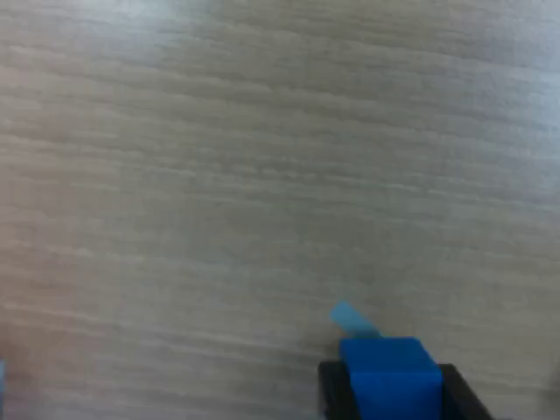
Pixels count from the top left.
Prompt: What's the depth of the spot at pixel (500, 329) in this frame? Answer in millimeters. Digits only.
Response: 184

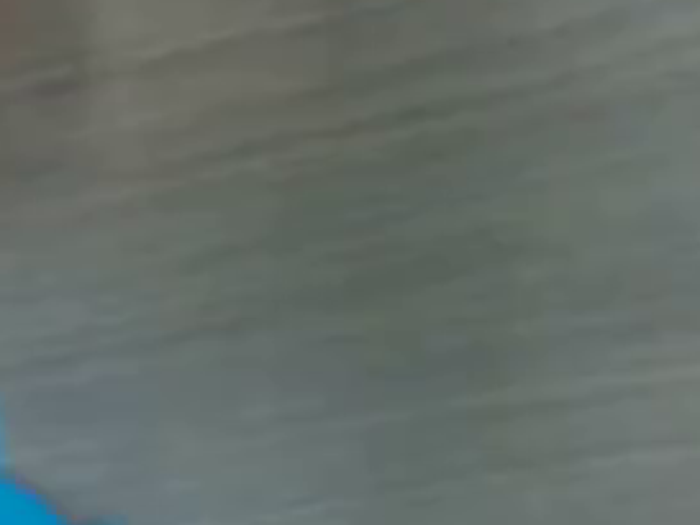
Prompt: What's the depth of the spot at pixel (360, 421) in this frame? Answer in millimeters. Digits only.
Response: 374

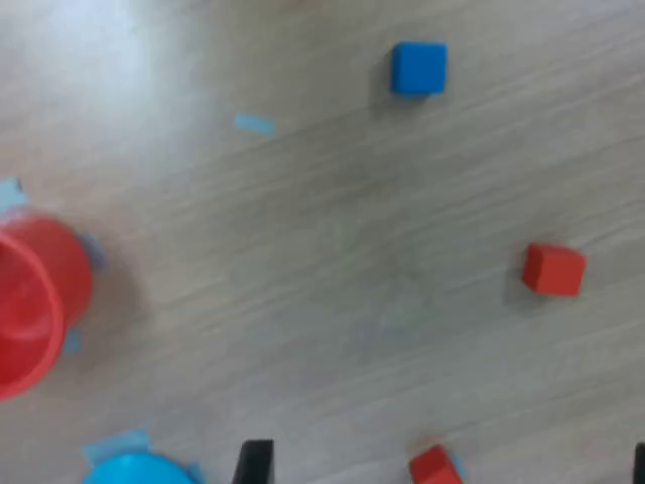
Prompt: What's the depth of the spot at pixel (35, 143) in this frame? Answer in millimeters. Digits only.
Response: 365

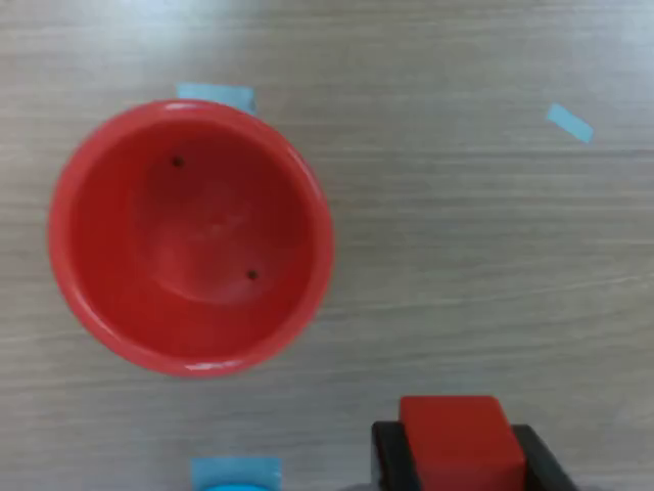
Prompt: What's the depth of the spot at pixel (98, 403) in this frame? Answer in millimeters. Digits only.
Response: 299

